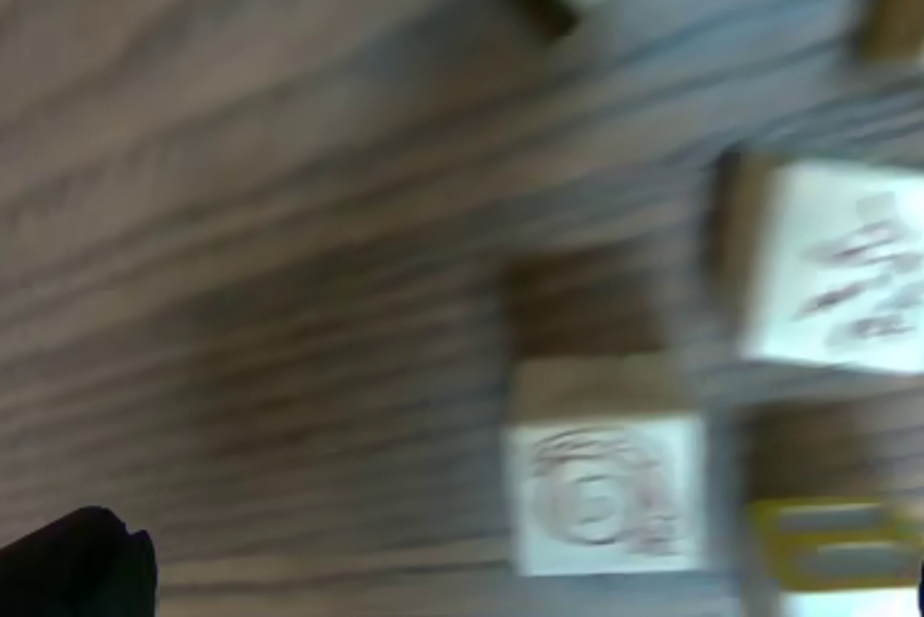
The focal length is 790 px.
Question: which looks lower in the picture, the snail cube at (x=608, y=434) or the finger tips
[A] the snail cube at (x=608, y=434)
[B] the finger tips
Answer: [B]

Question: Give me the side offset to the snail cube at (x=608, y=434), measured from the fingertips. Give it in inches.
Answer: 0.7 inches right

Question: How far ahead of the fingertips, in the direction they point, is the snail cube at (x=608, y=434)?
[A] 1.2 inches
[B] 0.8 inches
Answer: [A]

